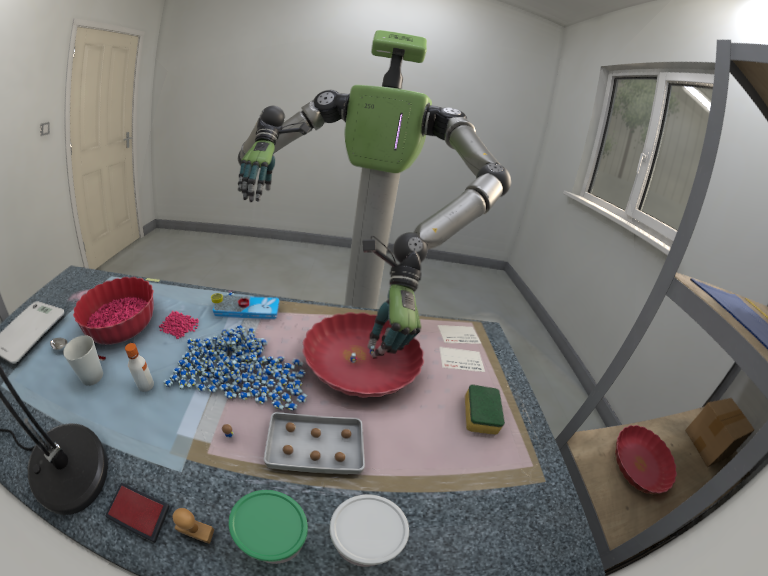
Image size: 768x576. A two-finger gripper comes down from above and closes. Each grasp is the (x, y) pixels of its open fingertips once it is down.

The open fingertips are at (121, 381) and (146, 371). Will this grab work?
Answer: No

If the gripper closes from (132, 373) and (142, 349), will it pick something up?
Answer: Yes

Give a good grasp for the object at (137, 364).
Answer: [[124, 366], [147, 356]]

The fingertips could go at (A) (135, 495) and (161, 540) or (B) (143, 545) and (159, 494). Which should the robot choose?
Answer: B

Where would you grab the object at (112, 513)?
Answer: [[126, 536], [148, 487]]

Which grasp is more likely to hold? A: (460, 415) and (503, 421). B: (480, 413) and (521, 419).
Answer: A

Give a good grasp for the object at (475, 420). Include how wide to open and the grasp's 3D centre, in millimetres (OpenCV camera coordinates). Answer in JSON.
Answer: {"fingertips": [[460, 419], [504, 429]], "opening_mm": 86, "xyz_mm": [181, 250, 531]}

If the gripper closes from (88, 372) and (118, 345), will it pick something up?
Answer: No

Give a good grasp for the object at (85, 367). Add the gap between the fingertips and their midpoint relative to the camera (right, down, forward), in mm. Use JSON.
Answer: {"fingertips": [[70, 377], [104, 356]], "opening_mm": 86, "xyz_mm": [-553, 147, 403]}

